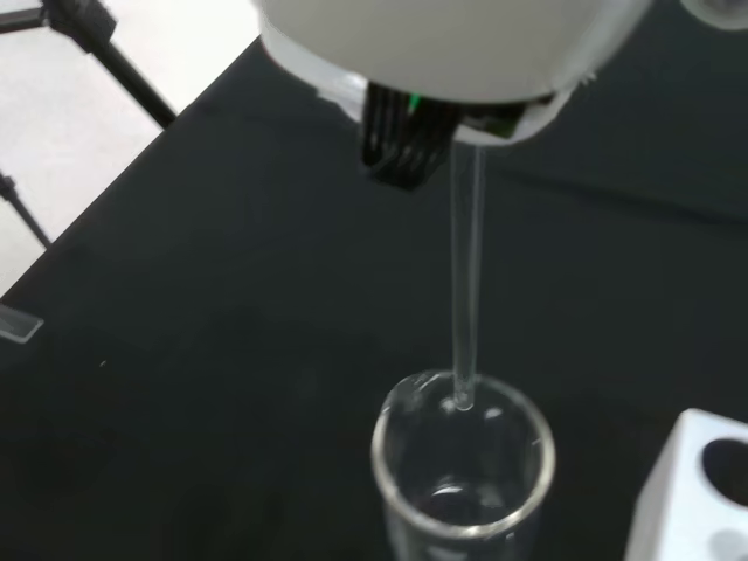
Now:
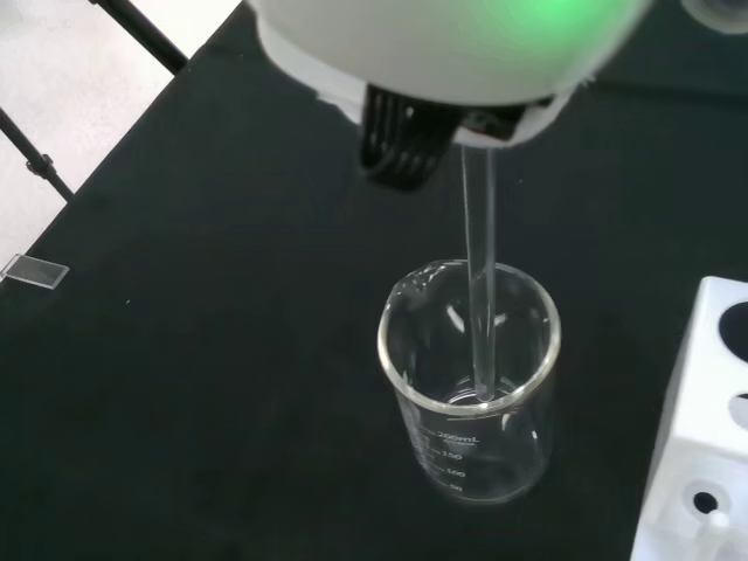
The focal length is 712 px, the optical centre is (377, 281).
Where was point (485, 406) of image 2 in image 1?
[478, 529]
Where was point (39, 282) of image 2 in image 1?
[11, 333]
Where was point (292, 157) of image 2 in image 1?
[280, 226]
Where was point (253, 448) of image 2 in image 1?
[224, 533]
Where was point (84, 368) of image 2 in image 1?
[52, 432]
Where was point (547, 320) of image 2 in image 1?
[538, 442]
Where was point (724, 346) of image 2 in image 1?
[705, 482]
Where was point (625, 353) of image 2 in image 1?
[599, 461]
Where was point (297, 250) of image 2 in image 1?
[280, 324]
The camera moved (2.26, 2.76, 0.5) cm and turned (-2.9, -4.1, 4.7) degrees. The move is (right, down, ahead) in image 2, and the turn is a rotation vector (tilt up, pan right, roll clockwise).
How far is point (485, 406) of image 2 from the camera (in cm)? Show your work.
In image 1: (478, 529)
Lens distortion: small
Without the rotation = (478, 529) rotated by (2.9, 4.1, -4.7) degrees = (547, 481)
Disparity in y = 481 - 406 = 75 px
Pixels from centre = 481 - 281 = 200 px
Depth = (focal length * move down - pixels from centre * move ahead) / disparity = (712 * 2.76 - 200 * 0.5) / 75 = (1965.12 - 100) / 75 = 1865.12 / 75 = 24.9 cm
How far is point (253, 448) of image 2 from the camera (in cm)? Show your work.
In image 1: (224, 533)
Lens distortion: small
Without the rotation = (224, 533) rotated by (2.9, 4.1, -4.7) degrees = (298, 500)
Disparity in y = 500 - 448 = 52 px
Pixels from centre = 500 - 281 = 219 px
Depth = (focal length * move down - pixels from centre * move ahead) / disparity = (712 * 2.76 - 219 * 0.5) / 52 = (1965.12 - 109.5) / 52 = 1855.62 / 52 = 35.7 cm
